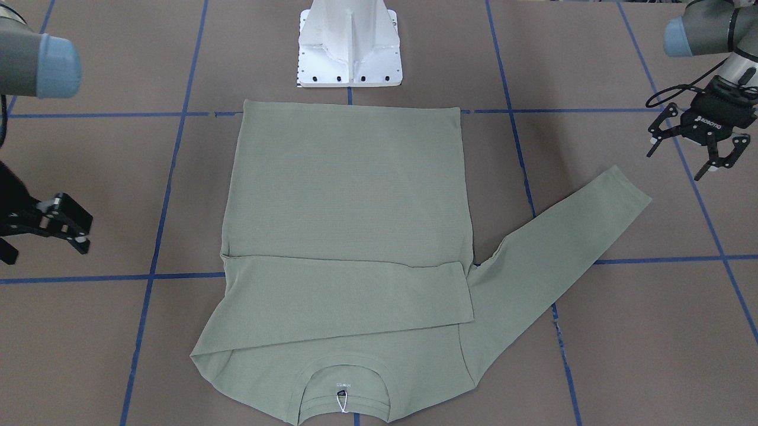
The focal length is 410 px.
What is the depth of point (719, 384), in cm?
77.5
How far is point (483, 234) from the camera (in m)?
0.879
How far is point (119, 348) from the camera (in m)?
0.752
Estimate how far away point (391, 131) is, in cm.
97.7
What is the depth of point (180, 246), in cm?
84.1
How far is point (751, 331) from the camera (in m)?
0.814
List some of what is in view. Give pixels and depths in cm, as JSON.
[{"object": "green long-sleeve shirt", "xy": [355, 293], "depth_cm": 80.8}]
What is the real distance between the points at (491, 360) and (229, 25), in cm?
105.9
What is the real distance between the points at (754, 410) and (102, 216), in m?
1.321
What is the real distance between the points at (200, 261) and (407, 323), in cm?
43.3
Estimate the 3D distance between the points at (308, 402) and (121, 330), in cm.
37.8
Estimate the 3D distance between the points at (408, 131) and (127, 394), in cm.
77.6
